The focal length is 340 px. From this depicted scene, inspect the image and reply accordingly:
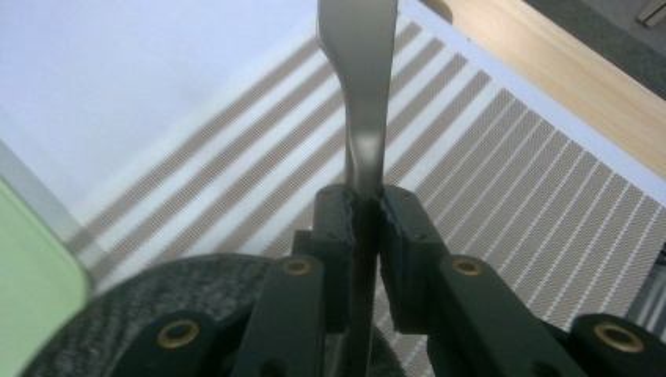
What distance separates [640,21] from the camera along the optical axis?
4.027 ft

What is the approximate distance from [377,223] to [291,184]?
0.474 ft

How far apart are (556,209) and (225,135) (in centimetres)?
23.4

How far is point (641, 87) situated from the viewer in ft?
0.95

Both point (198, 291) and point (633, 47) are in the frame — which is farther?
point (633, 47)

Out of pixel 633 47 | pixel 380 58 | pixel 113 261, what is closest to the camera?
pixel 380 58

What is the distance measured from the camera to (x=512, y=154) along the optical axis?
246 millimetres

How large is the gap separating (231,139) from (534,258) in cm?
21.7

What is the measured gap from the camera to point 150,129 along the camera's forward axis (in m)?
0.23

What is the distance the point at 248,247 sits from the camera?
210 mm

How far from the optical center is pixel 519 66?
0.28m

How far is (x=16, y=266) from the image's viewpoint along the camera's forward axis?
0.632 feet

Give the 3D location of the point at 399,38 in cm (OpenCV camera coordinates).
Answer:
(5.3, -11.9, 27.0)

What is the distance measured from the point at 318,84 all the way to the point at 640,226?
249 mm

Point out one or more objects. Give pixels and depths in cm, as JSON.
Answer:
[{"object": "knife", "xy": [362, 95], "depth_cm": 7.7}]

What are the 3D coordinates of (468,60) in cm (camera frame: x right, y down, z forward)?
(10.8, -10.1, 26.9)

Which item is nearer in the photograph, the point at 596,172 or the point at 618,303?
the point at 618,303

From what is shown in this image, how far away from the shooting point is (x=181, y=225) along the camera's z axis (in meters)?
0.21
